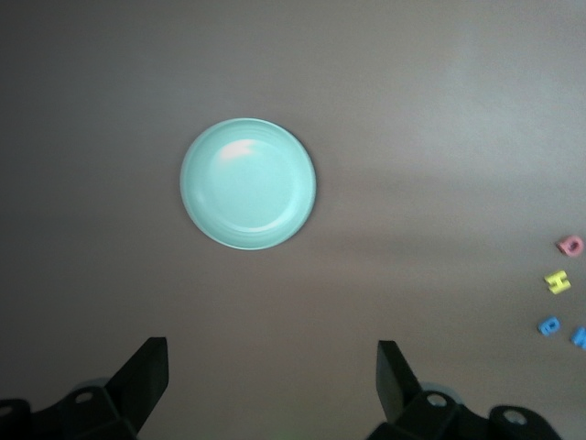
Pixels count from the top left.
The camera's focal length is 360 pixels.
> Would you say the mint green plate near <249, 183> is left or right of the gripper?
left
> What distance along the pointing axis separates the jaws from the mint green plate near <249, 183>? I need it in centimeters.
40.1 cm
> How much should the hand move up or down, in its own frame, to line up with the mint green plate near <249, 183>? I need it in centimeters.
up: 9.0 cm
